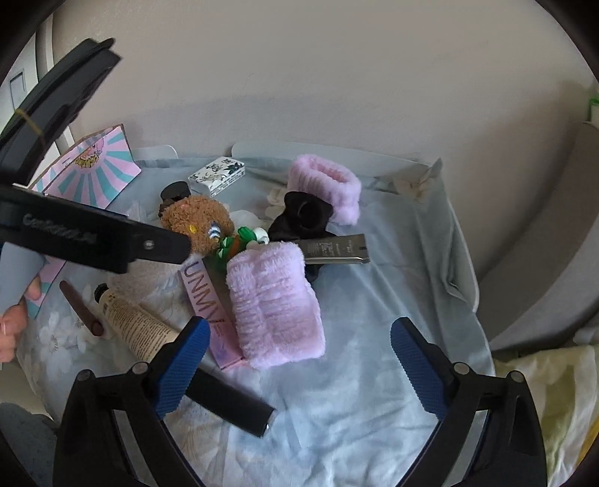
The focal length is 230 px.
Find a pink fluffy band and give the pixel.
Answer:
(275, 304)

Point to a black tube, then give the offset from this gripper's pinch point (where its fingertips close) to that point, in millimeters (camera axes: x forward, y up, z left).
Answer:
(228, 399), offset (-1, -60, 49)

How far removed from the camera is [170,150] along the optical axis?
302 mm

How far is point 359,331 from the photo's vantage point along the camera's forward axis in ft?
0.557

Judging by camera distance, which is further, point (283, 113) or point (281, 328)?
point (283, 113)

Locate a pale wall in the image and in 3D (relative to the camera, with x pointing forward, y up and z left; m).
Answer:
(337,75), at (0.205, 0.207, -0.043)

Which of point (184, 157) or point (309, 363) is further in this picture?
point (184, 157)

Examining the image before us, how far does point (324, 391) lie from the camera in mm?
143

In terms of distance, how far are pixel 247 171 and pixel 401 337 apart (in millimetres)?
278

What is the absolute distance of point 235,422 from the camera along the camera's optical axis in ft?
0.390

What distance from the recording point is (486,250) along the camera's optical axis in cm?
34.0

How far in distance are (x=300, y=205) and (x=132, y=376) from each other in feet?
0.595

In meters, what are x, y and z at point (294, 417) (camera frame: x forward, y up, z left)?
(0.130, -0.111, 0.004)

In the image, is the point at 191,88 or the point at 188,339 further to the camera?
the point at 191,88

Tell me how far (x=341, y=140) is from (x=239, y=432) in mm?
320

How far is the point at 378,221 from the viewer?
0.245 meters

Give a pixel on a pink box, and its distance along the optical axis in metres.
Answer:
(206, 300), 0.175 metres

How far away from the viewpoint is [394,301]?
185 millimetres

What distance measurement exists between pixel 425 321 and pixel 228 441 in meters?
0.180

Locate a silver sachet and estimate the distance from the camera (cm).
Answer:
[335,249], 18.2 cm

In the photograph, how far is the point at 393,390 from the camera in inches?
5.53

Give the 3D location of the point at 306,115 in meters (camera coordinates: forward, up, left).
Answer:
(0.251, 0.173, -0.007)
